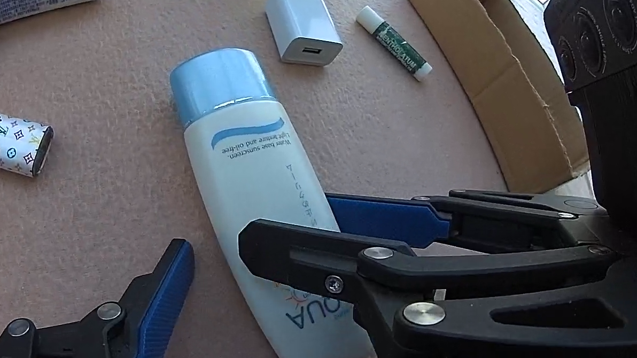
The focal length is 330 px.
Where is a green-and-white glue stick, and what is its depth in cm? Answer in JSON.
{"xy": [383, 32], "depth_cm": 22.2}
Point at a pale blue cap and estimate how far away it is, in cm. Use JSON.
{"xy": [211, 80], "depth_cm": 12.6}
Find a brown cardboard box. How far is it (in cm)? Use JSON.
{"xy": [511, 83], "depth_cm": 20.7}
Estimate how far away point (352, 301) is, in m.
0.075
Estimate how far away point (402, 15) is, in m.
0.271
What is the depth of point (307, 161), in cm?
12.9
